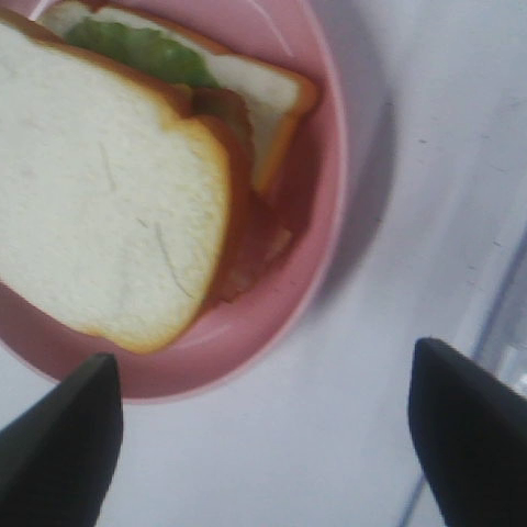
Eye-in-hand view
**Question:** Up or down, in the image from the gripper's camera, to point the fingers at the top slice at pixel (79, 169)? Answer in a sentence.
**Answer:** In the camera picture, the vertical way to aim at the top slice at pixel (79, 169) is up.

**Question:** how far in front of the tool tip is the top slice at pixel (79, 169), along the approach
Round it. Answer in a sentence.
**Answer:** Looking down the gripper's axis, the fingertips are behind the top slice at pixel (79, 169) by 10 centimeters.

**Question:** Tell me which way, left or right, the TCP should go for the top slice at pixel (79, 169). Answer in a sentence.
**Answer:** Aligning the TCP with the top slice at pixel (79, 169) requires a shift to the left.

